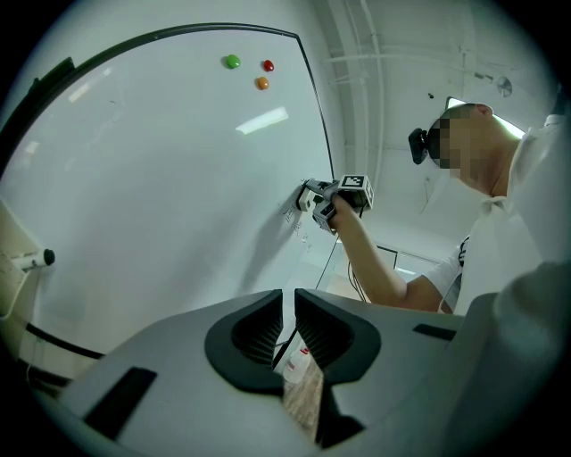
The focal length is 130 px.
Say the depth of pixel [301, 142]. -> Approx. 37.0cm.
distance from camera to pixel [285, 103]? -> Approx. 27.4cm.
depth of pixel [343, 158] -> Approx. 212.0cm.
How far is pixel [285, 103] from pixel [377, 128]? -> Approx. 214.3cm.
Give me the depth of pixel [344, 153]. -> Approx. 209.6cm.
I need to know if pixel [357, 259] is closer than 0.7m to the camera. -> Yes.
